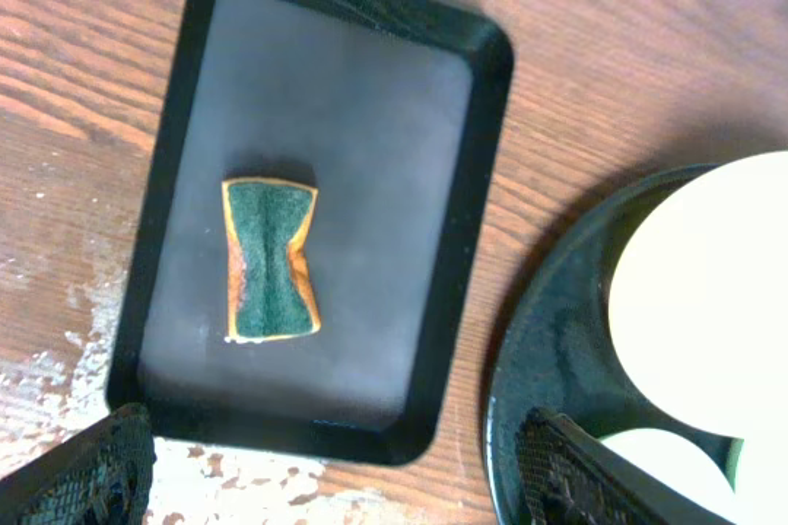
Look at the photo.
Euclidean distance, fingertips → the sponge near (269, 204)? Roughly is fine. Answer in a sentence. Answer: That's about 187 mm.
